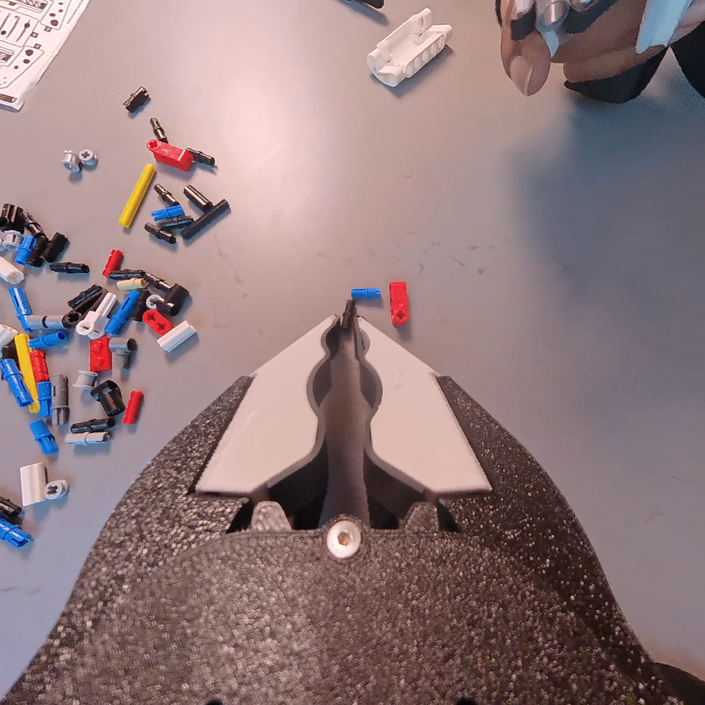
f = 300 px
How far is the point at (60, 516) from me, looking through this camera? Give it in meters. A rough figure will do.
0.13 meters

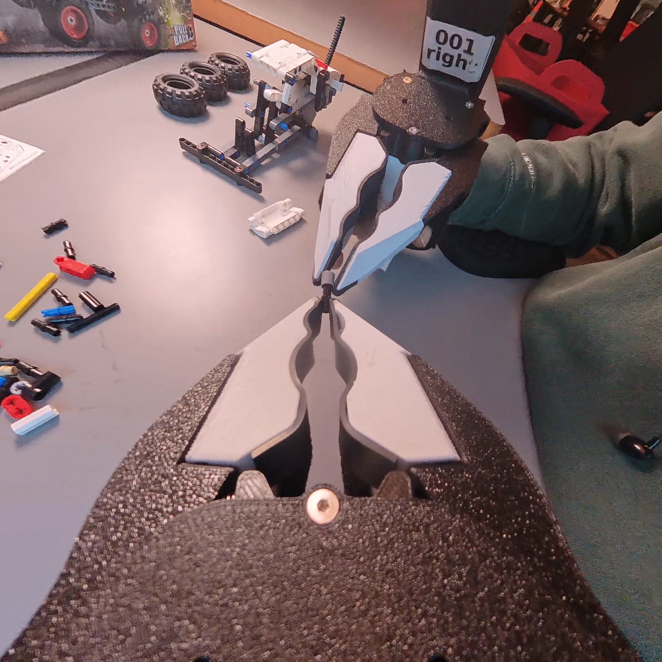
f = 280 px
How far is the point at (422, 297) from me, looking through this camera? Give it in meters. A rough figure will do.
0.28 meters

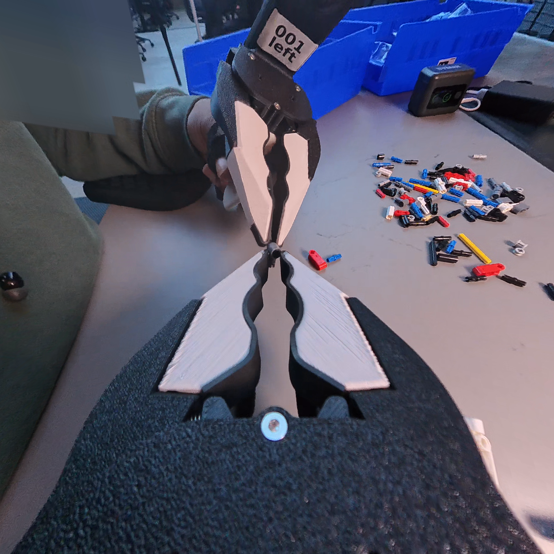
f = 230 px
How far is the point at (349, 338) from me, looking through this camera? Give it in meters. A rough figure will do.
0.08 meters

